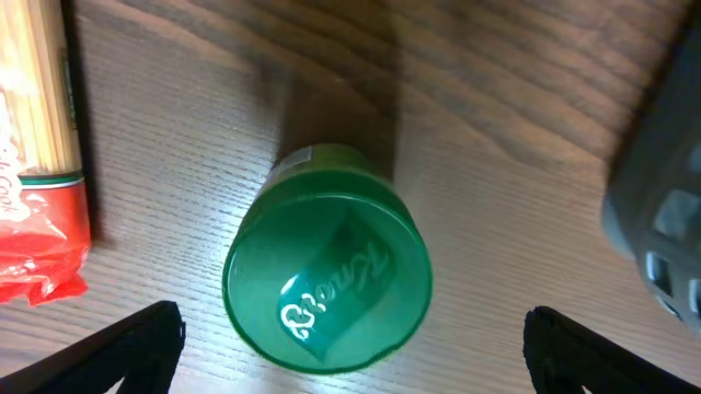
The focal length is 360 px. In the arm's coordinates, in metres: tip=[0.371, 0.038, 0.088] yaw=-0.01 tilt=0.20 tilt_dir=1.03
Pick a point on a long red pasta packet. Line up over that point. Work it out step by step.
Long red pasta packet: at (45, 226)
Going straight down, the gripper lands at: (344, 290)
Gap right in the picture ≈ -0.128 m
Gap up in the picture ≈ 0.002 m
Picture right, in the arm's axes = (cos(yaw), sin(yaw)) = (cos(-0.01), sin(-0.01)) = (1.000, -0.010)
Picture up, in the arm's axes = (-sin(yaw), cos(yaw)) = (0.010, 1.000)
Move = gap right × picture right + gap up × picture up = -0.128 × (1.000, -0.010) + 0.002 × (0.010, 1.000) = (-0.128, 0.003) m
Target = tip + move = (0.371, 0.038) + (-0.128, 0.003) = (0.243, 0.041) m
Distance to move = √((-0.128)² + 0.003²) = 0.128 m
Lined up already (within 0.02 m)? 0.128 ≥ 0.02, so no
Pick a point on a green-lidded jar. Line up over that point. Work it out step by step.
Green-lidded jar: at (326, 284)
Going straight down, the gripper lands at: (344, 290)
Gap right in the picture ≈ -0.005 m
Gap up in the picture ≈ 0.003 m
Picture right, in the arm's axes = (cos(yaw), sin(yaw)) = (cos(-0.01), sin(-0.01)) = (1.000, -0.010)
Picture up, in the arm's axes = (-sin(yaw), cos(yaw)) = (0.010, 1.000)
Move = gap right × picture right + gap up × picture up = -0.005 × (1.000, -0.010) + 0.003 × (0.010, 1.000) = (-0.005, 0.003) m
Target = tip + move = (0.371, 0.038) + (-0.005, 0.003) = (0.366, 0.041) m
Distance to move = √((-0.005)² + 0.003²) = 0.006 m
Lined up already (within 0.02 m)? 0.006 < 0.02, so yes
